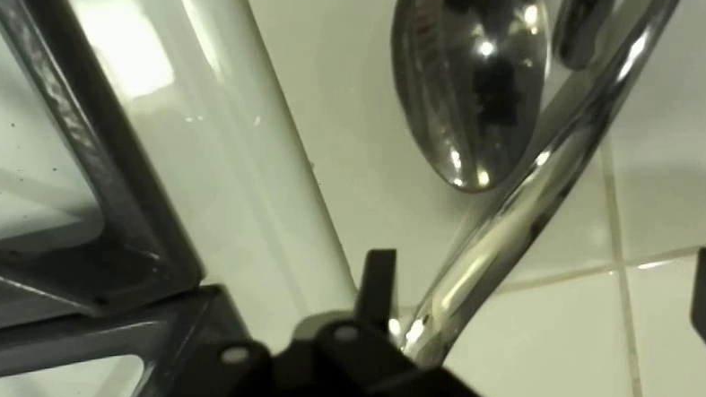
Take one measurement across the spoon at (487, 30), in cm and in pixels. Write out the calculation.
Real size: about 3.4 cm
Edges: (391, 38), (545, 26)
Apparent size = sqrt((545 - 391)^2 + (38 - 26)^2) = 154 px
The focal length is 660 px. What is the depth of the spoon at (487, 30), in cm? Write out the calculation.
Depth = focal length * real size / apparent size = 660 * 3.4 / 154 = 14.6 cm
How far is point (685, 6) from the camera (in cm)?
16.0
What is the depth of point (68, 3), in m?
0.164
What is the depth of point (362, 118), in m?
0.175
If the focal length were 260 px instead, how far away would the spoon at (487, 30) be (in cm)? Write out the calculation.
Depth = focal length * real size / apparent size = 260 * 3.4 / 154 = 5.7 cm
